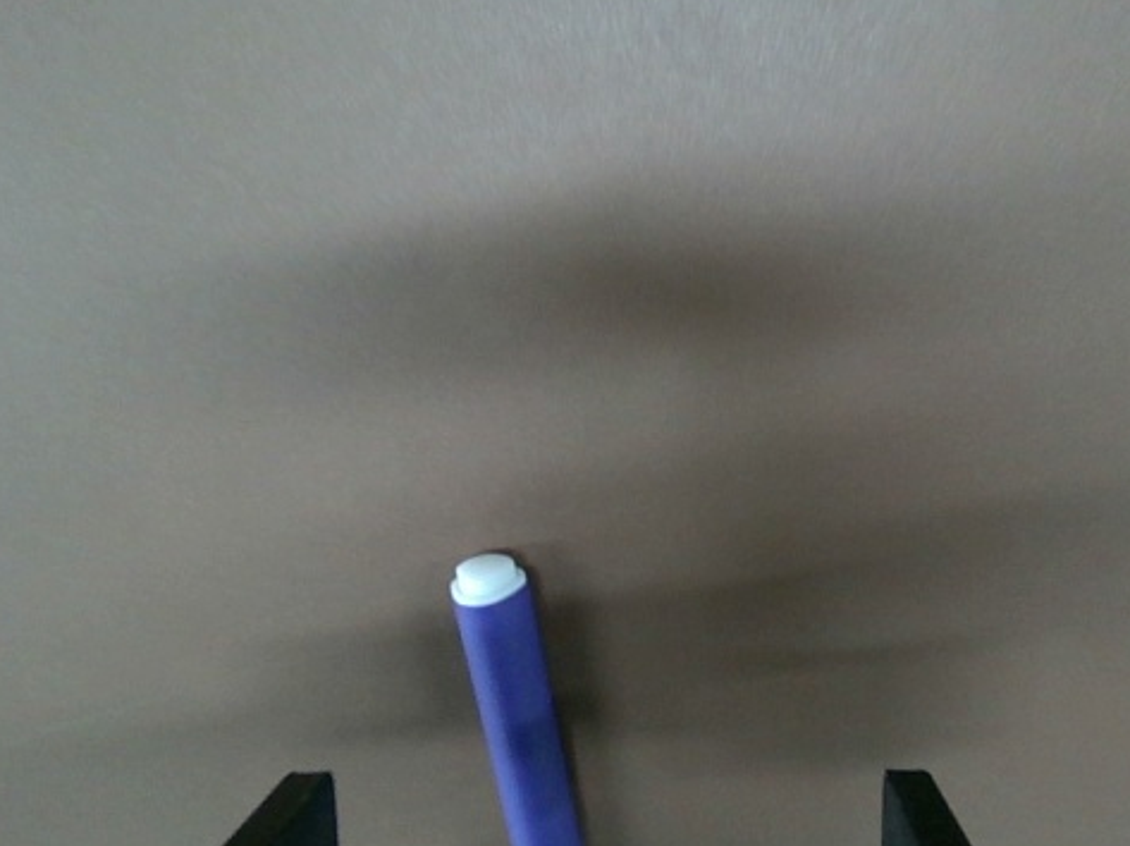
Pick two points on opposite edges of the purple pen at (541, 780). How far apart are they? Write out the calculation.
True span ≈ 1.6 cm
Opposite edges: (498, 790), (571, 774)
Span in pixels = √((571 - 498)² + (790 - 774)²) = 75 px
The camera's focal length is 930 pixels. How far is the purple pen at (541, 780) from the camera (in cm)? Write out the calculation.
Depth = focal length · true span / span in pixels = 930 · 1.6 / 75 = 19.8 cm
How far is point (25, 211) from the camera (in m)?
0.170
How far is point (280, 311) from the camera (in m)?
0.176
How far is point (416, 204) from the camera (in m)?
0.169
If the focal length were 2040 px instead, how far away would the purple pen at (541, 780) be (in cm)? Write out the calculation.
Depth = focal length · true span / span in pixels = 2040 · 1.6 / 75 = 43.5 cm
